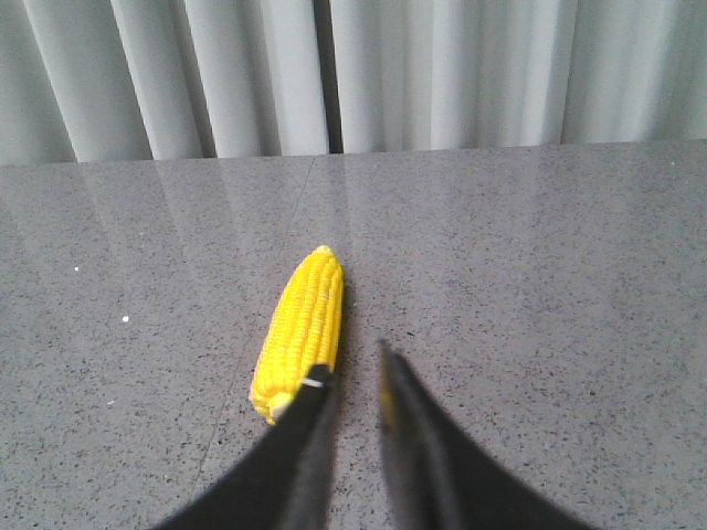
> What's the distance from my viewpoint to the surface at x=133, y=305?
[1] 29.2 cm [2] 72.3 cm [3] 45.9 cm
3
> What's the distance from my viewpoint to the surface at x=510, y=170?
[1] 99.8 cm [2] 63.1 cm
2
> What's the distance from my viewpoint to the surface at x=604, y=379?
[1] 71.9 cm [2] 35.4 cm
2
